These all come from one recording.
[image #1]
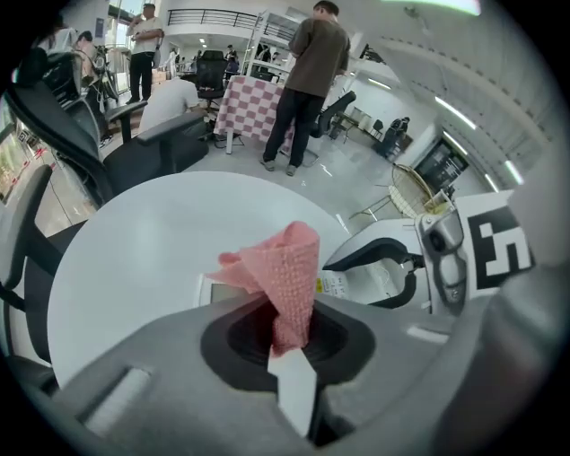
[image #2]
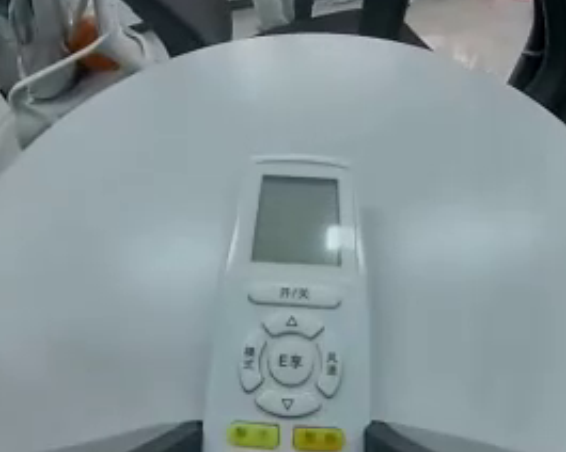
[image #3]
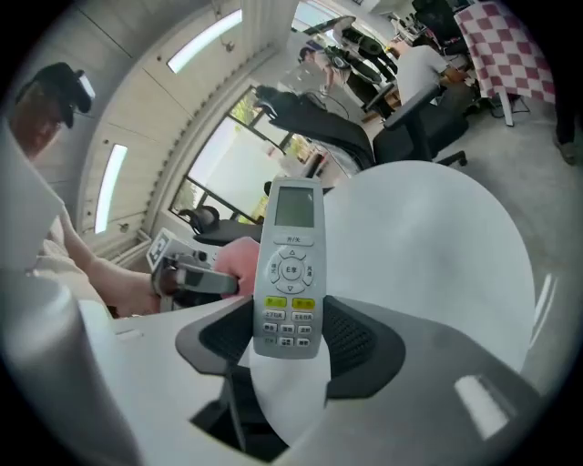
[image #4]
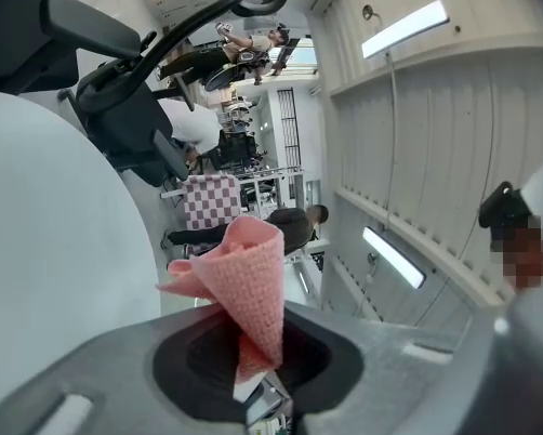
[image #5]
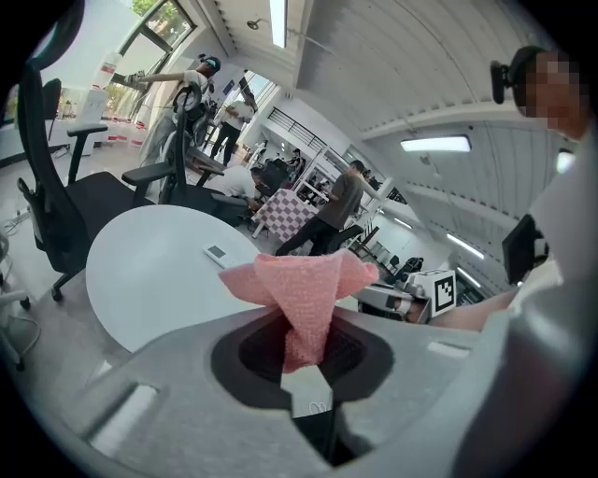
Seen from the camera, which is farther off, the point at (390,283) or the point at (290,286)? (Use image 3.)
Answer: The point at (390,283).
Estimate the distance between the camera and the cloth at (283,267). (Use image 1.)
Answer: Approximately 6 centimeters.
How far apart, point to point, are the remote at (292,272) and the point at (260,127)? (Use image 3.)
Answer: Approximately 363 centimeters.
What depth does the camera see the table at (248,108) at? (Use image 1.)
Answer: Approximately 92 centimeters.
